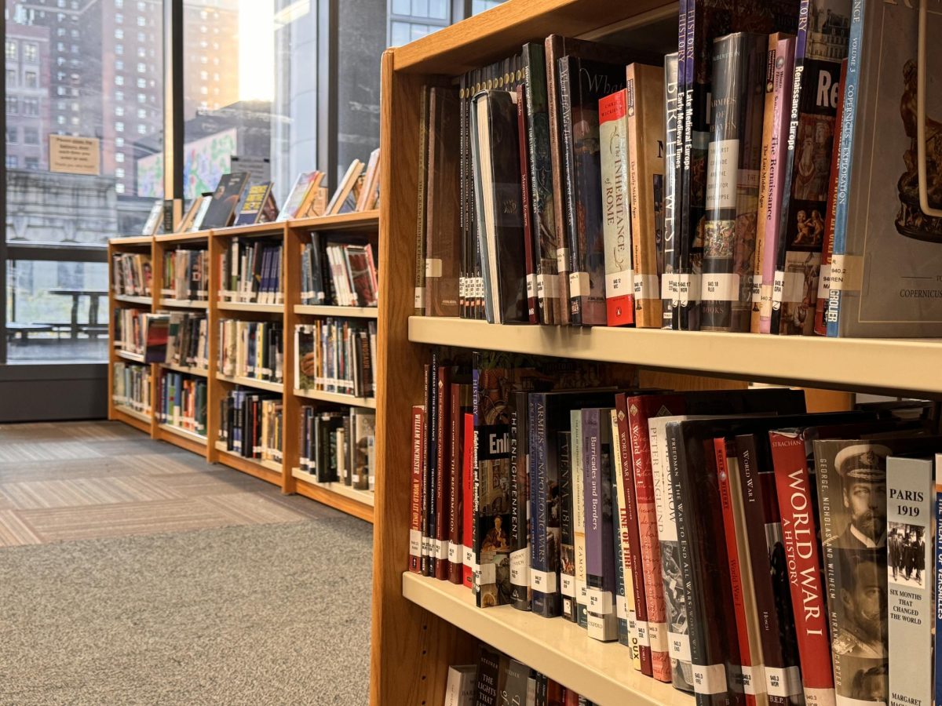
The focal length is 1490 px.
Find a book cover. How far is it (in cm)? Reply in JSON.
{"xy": [734, 182], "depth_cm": 118.8}
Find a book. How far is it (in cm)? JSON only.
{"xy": [772, 176], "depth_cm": 116.7}
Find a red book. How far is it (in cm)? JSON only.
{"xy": [648, 531], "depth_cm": 130.3}
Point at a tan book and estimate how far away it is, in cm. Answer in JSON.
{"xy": [645, 187], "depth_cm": 127.8}
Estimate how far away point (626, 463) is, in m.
1.323
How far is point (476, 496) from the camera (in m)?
1.491
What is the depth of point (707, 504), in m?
1.217
